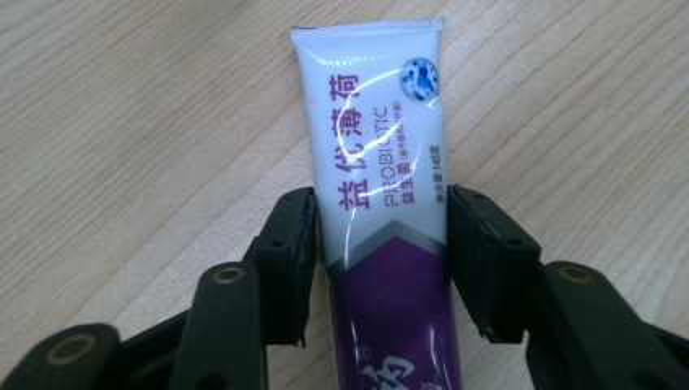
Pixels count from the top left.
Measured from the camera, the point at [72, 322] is 11.4 cm away.
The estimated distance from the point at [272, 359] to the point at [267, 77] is 9.1 cm.
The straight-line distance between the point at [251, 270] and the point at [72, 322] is 8.9 cm.
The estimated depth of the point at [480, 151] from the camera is 11.2 cm.
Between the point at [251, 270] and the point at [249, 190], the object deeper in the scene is the point at [249, 190].
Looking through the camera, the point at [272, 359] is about 11.1 cm away.
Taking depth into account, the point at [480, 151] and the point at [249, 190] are 7.5 cm apart.
